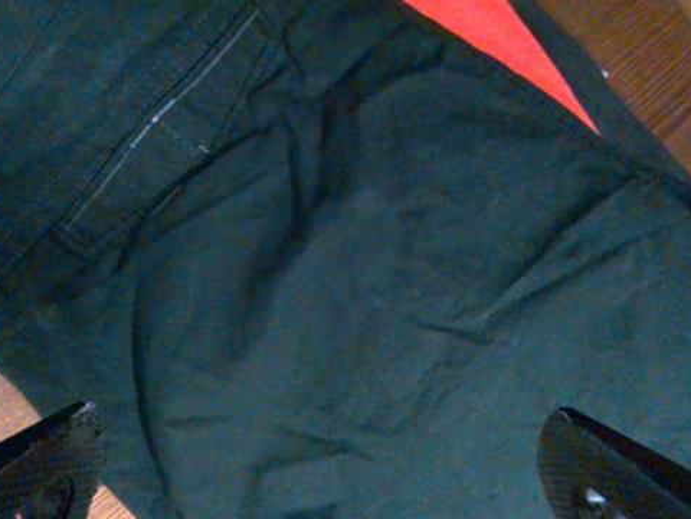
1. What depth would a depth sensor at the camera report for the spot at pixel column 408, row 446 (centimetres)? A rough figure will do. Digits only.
23
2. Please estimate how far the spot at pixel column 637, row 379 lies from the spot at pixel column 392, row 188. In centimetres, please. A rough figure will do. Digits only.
18
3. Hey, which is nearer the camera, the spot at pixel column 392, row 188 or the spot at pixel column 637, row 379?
spot at pixel column 392, row 188
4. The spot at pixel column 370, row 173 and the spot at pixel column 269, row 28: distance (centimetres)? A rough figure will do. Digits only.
8
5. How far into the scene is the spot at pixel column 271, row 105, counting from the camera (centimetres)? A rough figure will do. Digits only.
21
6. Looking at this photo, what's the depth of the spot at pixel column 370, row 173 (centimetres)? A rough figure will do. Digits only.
22
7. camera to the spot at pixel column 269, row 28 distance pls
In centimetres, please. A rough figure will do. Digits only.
21
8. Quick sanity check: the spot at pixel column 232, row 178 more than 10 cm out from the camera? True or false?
true
